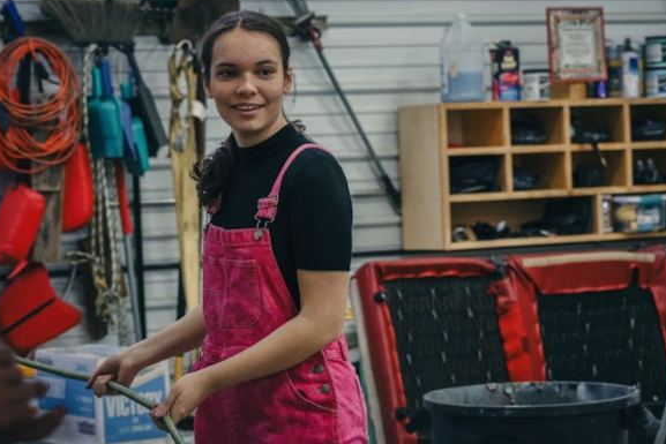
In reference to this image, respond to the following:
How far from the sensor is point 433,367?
567 centimetres

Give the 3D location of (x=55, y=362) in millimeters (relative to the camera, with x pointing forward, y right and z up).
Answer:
(5570, -1205, -612)

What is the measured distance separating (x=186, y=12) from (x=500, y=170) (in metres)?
1.85

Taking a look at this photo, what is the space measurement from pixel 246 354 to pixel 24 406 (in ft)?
2.85

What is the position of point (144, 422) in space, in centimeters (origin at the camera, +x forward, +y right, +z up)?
(552, -81, -87)

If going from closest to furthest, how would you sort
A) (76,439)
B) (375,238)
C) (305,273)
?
(305,273)
(76,439)
(375,238)

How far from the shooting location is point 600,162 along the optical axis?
7109 millimetres

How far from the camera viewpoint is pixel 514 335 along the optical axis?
5.82 m

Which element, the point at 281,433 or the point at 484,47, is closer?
the point at 281,433

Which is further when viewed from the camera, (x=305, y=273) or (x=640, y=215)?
(x=640, y=215)

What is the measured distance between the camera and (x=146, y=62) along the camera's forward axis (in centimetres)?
633

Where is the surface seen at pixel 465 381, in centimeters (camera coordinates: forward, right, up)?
(572, 59, -71)

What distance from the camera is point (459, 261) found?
230 inches

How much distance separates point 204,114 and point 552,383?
7.35 feet

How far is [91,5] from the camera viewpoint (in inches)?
238

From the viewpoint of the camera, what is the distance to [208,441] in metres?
2.74

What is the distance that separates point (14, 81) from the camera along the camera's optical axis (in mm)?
6068

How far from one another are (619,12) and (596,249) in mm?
1503

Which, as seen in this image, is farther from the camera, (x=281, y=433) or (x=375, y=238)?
(x=375, y=238)

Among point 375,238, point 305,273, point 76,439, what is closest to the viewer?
point 305,273

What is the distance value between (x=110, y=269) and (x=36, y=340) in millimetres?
489

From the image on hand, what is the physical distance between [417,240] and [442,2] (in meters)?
1.32

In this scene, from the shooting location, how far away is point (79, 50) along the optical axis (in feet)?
20.3
